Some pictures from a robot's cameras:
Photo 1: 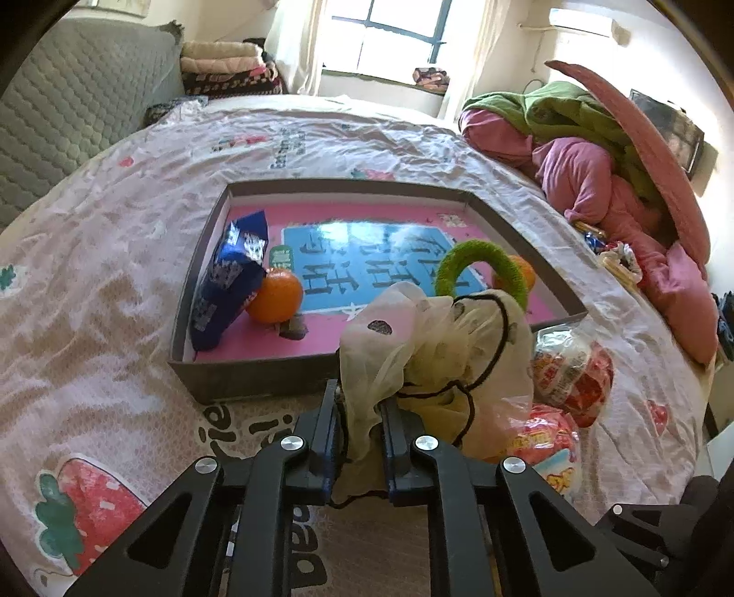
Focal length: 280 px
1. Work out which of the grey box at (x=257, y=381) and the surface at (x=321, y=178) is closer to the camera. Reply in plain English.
Between the grey box at (x=257, y=381) and the surface at (x=321, y=178), the one closer to the camera is the grey box at (x=257, y=381).
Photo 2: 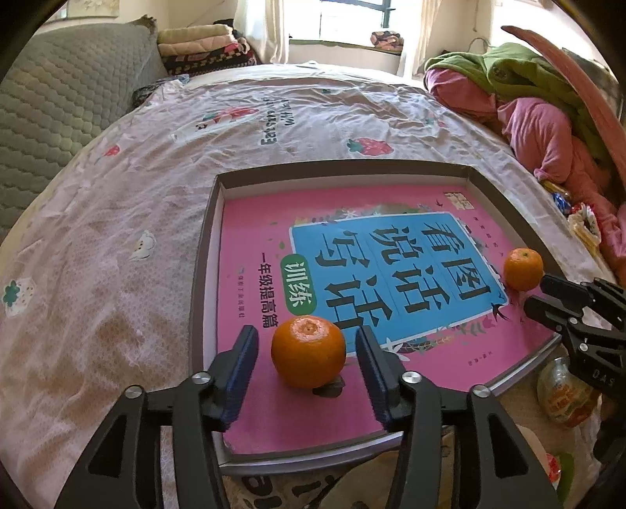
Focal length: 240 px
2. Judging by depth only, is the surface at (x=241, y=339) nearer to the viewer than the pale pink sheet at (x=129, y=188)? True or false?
True
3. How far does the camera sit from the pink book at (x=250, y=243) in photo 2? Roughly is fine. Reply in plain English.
The camera sees the pink book at (x=250, y=243) in photo 2 at a depth of 19 centimetres.
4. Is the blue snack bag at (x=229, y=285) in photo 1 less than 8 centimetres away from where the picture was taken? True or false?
False
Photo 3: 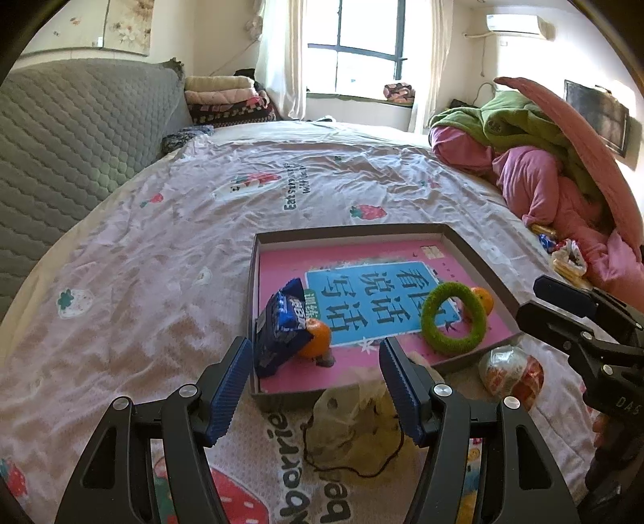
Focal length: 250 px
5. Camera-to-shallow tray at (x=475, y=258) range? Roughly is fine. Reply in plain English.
The distance from the camera to the shallow tray at (x=475, y=258) is 31 centimetres.
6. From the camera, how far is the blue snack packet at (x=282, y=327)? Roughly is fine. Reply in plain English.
Along the camera's viewing axis, the blue snack packet at (x=282, y=327) is 18 centimetres out.
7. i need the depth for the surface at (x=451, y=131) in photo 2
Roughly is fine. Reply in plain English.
From the lens, the surface at (x=451, y=131) in photo 2 is about 40 centimetres away.
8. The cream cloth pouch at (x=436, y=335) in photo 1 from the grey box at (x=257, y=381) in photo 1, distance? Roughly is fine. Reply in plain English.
From the cream cloth pouch at (x=436, y=335) in photo 1 to the grey box at (x=257, y=381) in photo 1 it is 9 centimetres.
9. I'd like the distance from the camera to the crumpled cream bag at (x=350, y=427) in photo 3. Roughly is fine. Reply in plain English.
The z-distance from the camera to the crumpled cream bag at (x=350, y=427) in photo 3 is 14 centimetres.
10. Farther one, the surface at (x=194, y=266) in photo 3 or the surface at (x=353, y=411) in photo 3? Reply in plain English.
Between the surface at (x=194, y=266) in photo 3 and the surface at (x=353, y=411) in photo 3, the object deeper in the scene is the surface at (x=194, y=266) in photo 3.
